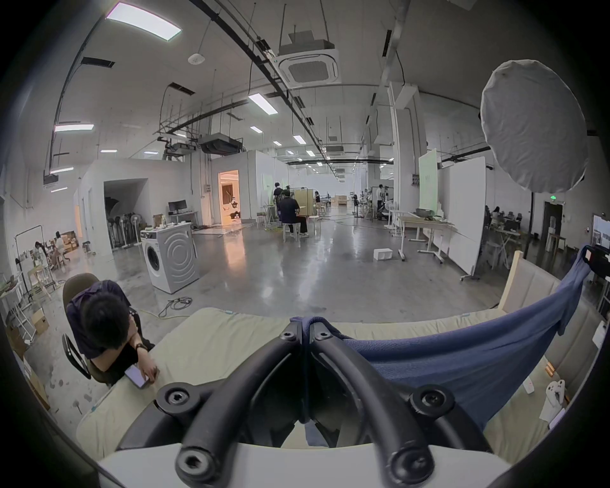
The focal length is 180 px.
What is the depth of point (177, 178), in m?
5.665
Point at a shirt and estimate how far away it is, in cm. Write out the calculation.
Position in the image: (289, 206)
Endpoints: (289, 197), (289, 223)
Size in the image = 223 - 197 = 26 px
Actual size ≈ 61.5 cm
Depth = focal length · actual size / size in the image = 180 · 61.5 / 26 = 425.8 cm
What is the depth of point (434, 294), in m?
1.774
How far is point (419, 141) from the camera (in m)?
4.361
